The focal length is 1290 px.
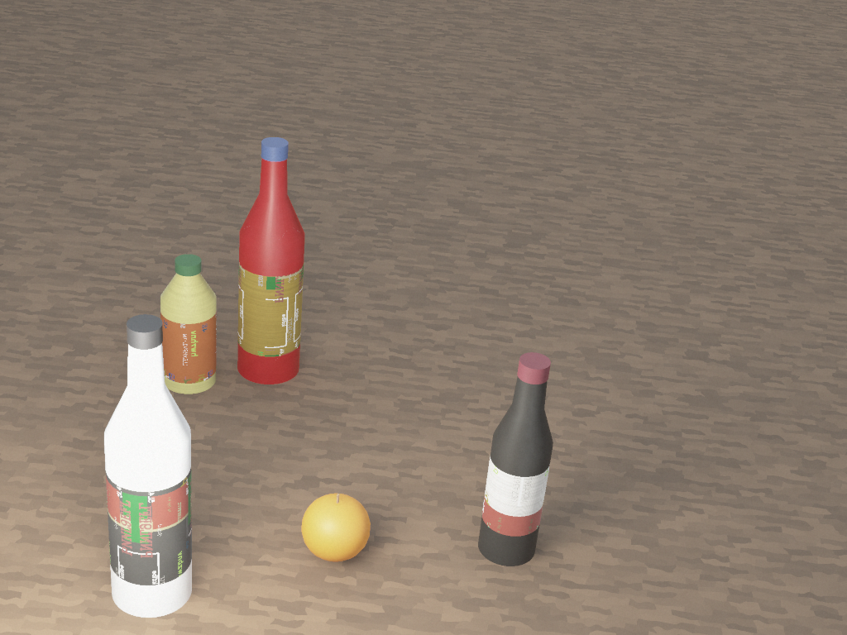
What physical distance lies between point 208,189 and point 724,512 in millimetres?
983

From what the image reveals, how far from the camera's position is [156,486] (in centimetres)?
114.0

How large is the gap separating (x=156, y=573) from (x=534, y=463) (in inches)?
14.65

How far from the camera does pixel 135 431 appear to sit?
1.119 metres

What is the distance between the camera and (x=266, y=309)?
151.4cm

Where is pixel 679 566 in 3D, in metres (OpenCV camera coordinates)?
(0.266, 0.259, 1.344)

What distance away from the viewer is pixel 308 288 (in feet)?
5.829

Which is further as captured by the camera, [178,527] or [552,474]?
[552,474]

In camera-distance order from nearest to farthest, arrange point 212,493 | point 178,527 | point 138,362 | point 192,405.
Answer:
point 138,362
point 178,527
point 212,493
point 192,405

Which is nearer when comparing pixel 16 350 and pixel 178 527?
pixel 178 527

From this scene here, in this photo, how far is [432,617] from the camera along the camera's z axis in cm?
124.9

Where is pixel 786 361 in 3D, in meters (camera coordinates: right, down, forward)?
(0.482, 0.059, 1.719)

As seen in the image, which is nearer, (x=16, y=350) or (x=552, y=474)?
(x=552, y=474)

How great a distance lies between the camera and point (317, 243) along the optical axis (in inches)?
74.57

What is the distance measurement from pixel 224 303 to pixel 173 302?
24.5 centimetres

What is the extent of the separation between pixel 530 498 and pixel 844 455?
47.6 centimetres

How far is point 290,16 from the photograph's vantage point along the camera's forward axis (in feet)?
9.127

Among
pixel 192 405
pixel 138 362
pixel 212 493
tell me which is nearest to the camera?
pixel 138 362

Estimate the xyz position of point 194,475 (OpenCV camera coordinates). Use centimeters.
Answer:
(-24.9, 17.1, 140.6)

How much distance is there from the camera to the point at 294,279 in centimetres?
150.8

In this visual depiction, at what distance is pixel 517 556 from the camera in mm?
1317

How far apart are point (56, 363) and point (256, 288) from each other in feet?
0.901

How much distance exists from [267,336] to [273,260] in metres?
0.103
